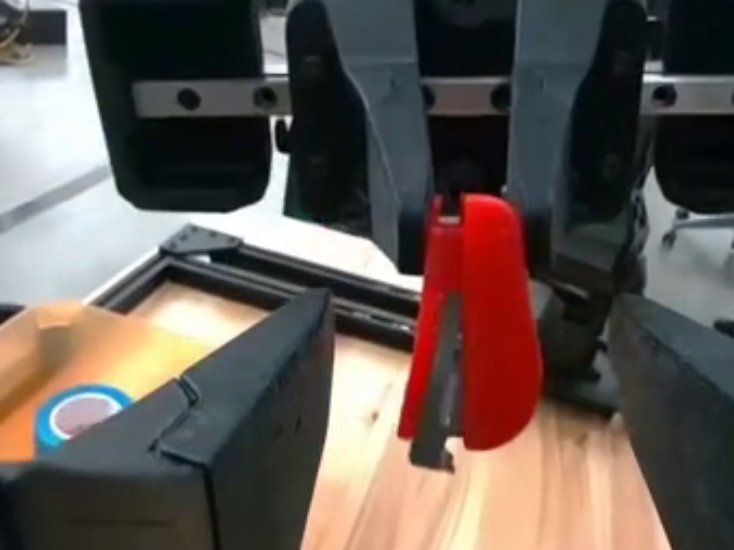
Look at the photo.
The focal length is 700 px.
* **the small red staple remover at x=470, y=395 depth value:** 11 centimeters
